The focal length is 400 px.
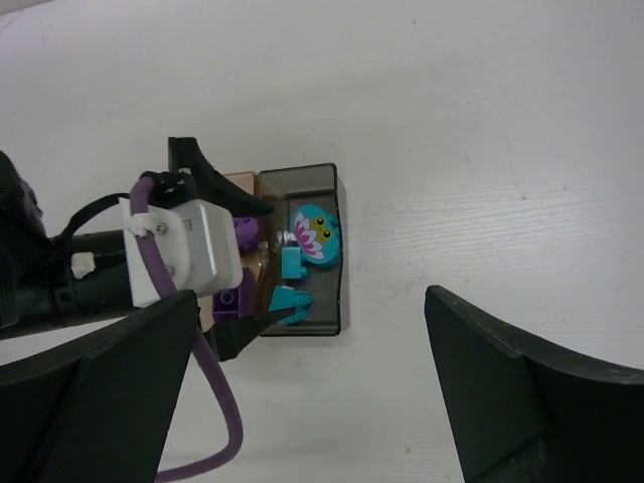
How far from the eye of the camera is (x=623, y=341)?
348mm

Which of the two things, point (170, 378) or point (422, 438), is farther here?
point (422, 438)

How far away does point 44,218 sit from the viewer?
0.534m

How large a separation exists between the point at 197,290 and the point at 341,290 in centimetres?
25.3

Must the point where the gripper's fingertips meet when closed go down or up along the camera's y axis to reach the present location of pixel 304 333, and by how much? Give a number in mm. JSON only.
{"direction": "down", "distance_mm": 62}

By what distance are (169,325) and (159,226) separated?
0.222 ft

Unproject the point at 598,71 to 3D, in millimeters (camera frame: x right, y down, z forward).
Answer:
(270, -170, 387)

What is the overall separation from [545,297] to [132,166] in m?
0.500

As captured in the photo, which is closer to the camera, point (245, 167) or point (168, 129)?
point (245, 167)

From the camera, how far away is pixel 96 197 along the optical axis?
518mm

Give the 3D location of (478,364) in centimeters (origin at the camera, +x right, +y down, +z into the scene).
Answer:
(3.8, 3.0, 9.8)

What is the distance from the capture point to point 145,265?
170 millimetres

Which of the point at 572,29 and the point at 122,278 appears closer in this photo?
the point at 122,278

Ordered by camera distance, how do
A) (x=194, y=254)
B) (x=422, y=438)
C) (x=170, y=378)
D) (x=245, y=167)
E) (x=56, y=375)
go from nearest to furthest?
(x=56, y=375)
(x=170, y=378)
(x=194, y=254)
(x=422, y=438)
(x=245, y=167)

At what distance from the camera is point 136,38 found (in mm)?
542

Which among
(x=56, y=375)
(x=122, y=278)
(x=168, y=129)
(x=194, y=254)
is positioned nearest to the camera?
(x=56, y=375)

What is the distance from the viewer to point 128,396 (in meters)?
0.098

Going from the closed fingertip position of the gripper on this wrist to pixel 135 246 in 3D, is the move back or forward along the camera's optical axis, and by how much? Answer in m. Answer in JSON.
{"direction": "forward", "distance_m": 0.030}

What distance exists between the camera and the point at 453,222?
0.400 m

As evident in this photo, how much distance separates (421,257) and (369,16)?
0.287 meters

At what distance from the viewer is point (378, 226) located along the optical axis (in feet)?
1.374

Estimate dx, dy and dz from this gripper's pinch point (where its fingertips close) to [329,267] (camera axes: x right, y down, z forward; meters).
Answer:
(0.011, 0.005, 0.275)

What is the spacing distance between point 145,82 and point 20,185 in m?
0.412

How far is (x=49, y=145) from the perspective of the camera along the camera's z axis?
0.553m

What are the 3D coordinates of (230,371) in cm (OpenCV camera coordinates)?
(-10.2, 14.0, 43.5)

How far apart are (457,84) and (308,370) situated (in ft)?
1.121

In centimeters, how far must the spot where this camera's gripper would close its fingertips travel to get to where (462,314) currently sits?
5.8
